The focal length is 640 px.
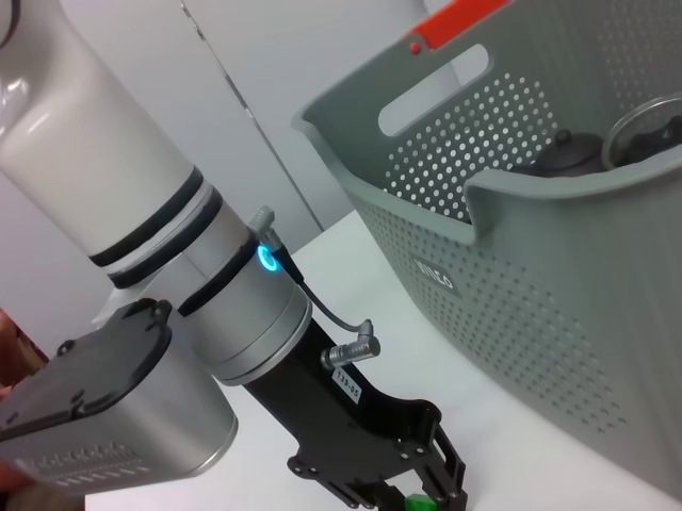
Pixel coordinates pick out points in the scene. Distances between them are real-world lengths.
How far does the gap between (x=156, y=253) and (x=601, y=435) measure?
22.8 cm

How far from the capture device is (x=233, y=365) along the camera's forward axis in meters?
0.277

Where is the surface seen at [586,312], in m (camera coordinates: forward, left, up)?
(0.253, -0.093, -0.021)

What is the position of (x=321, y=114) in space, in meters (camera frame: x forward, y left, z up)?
(0.502, 0.020, 0.113)

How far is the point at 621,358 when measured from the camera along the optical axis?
257mm

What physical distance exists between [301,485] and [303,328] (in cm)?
20.7

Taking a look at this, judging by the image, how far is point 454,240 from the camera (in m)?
0.296

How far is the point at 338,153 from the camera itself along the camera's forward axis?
1.701ft

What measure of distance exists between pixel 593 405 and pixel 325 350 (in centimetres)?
12.7

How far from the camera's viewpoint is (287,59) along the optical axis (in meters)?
0.792

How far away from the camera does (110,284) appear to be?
2.765ft

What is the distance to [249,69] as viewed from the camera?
78.5 centimetres

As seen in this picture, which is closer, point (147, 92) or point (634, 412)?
point (634, 412)

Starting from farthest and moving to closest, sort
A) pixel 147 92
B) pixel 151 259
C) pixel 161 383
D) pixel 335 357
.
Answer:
pixel 147 92 > pixel 335 357 > pixel 151 259 > pixel 161 383

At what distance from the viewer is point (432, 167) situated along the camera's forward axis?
0.560m

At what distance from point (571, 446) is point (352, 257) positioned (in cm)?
36.4

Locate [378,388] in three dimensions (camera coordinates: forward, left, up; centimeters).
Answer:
(49.3, -2.4, -9.8)

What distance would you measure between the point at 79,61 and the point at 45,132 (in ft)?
0.099

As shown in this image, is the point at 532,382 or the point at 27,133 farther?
the point at 532,382

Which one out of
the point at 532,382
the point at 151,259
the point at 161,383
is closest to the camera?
the point at 161,383

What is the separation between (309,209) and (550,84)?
0.384m

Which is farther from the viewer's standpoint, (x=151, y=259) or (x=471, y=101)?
(x=471, y=101)

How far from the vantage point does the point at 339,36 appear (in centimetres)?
80.0
